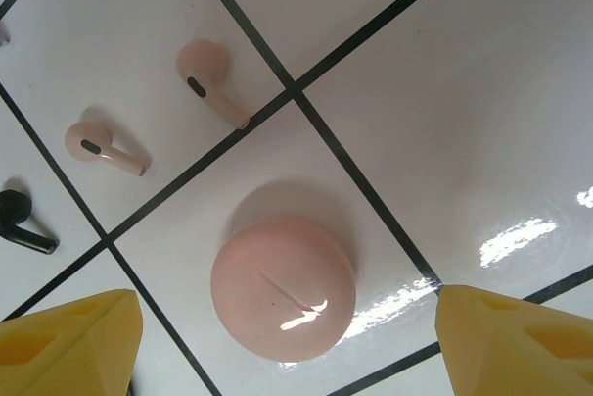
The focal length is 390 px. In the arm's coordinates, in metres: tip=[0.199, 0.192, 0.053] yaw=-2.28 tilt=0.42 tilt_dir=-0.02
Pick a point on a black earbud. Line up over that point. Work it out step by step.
Black earbud: at (15, 217)
Going straight down, the gripper lands at: (321, 245)
Error right in the picture ≈ -0.129 m
Error up in the picture ≈ 0.006 m
Picture right, in the arm's axes = (cos(yaw), sin(yaw)) = (cos(-2.28), sin(-2.28)) = (-0.651, -0.759)
Picture up, in the arm's axes = (-sin(yaw), cos(yaw)) = (0.759, -0.651)
Move = error right · picture right + error up · picture up = -0.129 · (-0.651, -0.759) + 0.006 · (0.759, -0.651) = (0.089, 0.094) m
Target = tip + move = (0.199, 0.192) + (0.089, 0.094) = (0.288, 0.286) m
Distance to move = √(0.089² + 0.094²) = 0.129 m
Lined up before moving (within 0.02 m)? 0.129 ≥ 0.02, so no
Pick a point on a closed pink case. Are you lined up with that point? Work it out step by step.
Closed pink case: at (283, 286)
Going straight down, the gripper lands at: (321, 245)
Error right in the picture ≈ -0.014 m
Error up in the picture ≈ -0.016 m
Picture right, in the arm's axes = (cos(yaw), sin(yaw)) = (cos(-2.28), sin(-2.28)) = (-0.651, -0.759)
Picture up, in the arm's axes = (-sin(yaw), cos(yaw)) = (0.759, -0.651)
Move = error right · picture right + error up · picture up = -0.014 · (-0.651, -0.759) + (-0.016) · (0.759, -0.651) = (-0.003, 0.021) m
Target = tip + move = (0.199, 0.192) + (-0.003, 0.021) = (0.196, 0.213) m
Distance to move = √((-0.003)² + 0.021²) = 0.021 m
Lined up (within 0.02 m)? 0.021 ≥ 0.02, so no
